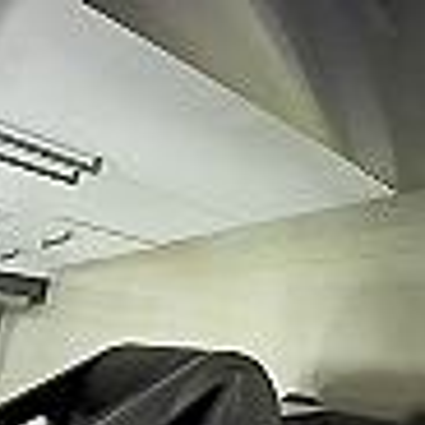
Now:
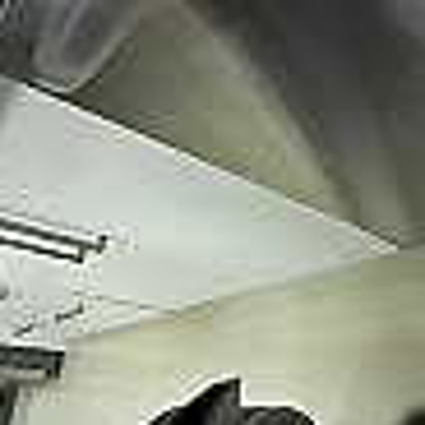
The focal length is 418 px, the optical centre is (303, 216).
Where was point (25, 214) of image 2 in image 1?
[18, 128]
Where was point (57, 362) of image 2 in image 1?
[43, 289]
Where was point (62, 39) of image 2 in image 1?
out of view
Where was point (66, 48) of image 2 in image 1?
out of view
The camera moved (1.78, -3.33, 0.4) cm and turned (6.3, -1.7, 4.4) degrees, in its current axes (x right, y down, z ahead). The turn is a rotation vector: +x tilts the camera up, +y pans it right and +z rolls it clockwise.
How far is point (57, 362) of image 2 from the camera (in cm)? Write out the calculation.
Match in image 1: (43, 289)
Lens distortion: small
Corrected for the turn = (43, 289) rotated by (-6.3, 1.7, -4.4) degrees = (61, 355)
Disparity in y = 355 - 362 = -7 px, too small to triangulate
Estimated depth ≈ 239.2 cm
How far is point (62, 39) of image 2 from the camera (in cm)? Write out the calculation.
Match in image 1: out of view, so can't triangulate
Estimated depth ≈ 28.6 cm
